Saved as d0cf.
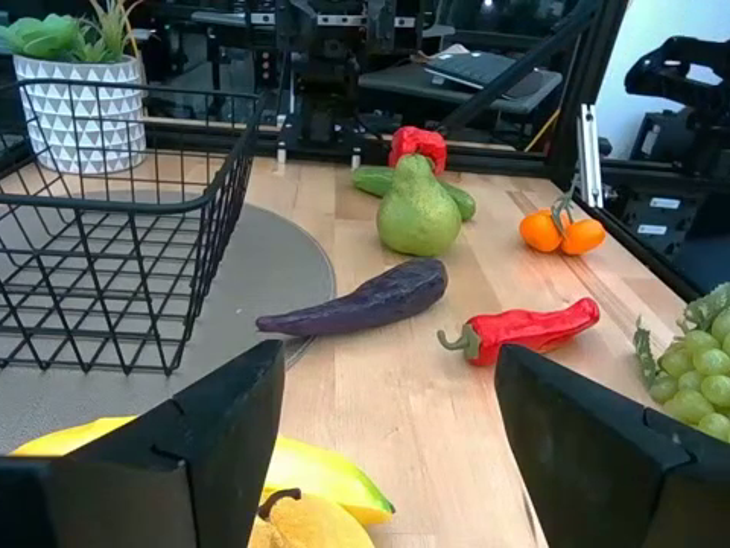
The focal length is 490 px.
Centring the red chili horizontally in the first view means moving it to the left.
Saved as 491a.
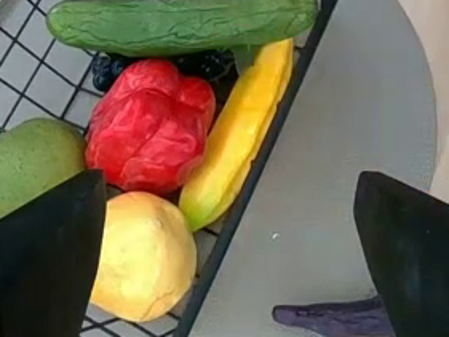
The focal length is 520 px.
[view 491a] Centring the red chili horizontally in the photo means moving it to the right.
